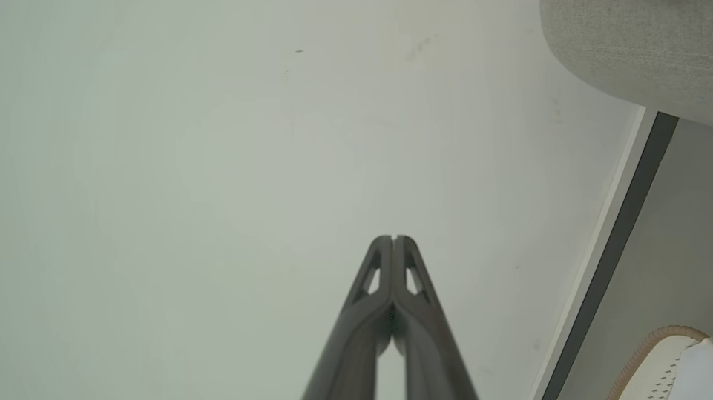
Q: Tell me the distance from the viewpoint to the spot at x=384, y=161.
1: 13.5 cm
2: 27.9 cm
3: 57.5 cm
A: 3
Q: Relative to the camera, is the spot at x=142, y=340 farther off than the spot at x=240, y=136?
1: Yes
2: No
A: 1
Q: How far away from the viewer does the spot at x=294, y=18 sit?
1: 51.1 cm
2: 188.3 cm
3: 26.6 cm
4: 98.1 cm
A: 1
